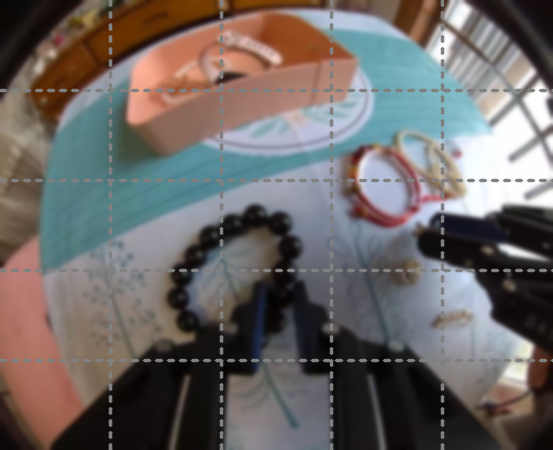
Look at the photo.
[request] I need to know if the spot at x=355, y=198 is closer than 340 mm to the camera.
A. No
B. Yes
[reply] B
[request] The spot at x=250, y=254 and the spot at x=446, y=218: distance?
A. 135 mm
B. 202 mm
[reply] A
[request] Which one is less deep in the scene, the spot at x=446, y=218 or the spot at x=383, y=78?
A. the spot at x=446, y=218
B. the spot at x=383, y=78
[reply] A
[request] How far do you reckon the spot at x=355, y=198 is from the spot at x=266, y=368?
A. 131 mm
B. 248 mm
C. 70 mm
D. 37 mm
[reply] A
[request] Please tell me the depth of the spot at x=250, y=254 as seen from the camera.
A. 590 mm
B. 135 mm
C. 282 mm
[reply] B
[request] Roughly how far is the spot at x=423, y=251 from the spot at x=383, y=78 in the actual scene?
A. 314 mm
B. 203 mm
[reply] B
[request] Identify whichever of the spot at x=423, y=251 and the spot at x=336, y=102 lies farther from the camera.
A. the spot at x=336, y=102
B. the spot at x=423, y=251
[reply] A
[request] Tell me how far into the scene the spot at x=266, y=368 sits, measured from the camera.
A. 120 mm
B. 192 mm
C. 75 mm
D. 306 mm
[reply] A
